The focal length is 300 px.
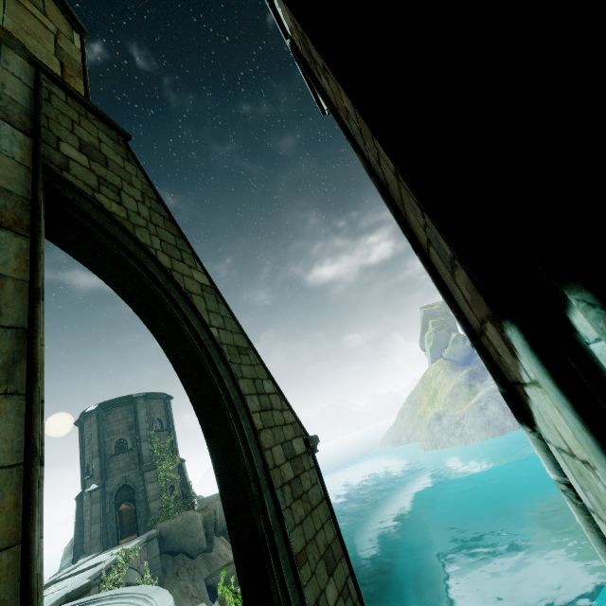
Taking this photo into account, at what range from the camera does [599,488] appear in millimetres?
1053

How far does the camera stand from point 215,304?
5.60 meters

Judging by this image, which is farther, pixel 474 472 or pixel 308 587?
pixel 474 472

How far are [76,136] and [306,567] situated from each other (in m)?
7.06

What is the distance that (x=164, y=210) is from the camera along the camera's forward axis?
5547mm

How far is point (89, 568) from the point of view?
589 inches

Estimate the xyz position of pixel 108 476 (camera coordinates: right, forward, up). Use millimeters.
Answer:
(-14218, 22141, -12696)

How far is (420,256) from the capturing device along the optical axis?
1.97m

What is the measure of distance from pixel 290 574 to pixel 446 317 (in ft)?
246

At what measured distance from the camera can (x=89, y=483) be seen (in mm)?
22578

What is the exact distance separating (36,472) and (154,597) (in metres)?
5.60

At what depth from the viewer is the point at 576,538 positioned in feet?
73.6

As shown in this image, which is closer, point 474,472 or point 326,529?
point 326,529

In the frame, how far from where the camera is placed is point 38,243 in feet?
9.82

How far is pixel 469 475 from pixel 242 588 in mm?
35939

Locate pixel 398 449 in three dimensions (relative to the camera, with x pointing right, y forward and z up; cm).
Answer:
(1845, 5875, -2837)

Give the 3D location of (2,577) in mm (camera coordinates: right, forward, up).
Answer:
(-1814, 1828, -1654)

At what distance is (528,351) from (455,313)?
798 millimetres

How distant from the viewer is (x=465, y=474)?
32.1 m

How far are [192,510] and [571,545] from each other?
27.8 metres

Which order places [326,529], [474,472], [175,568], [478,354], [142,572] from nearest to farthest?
[478,354] < [326,529] < [142,572] < [175,568] < [474,472]

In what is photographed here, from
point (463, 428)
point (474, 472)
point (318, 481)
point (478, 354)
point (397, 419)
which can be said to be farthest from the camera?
point (397, 419)

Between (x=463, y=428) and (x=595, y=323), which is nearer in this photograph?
(x=595, y=323)
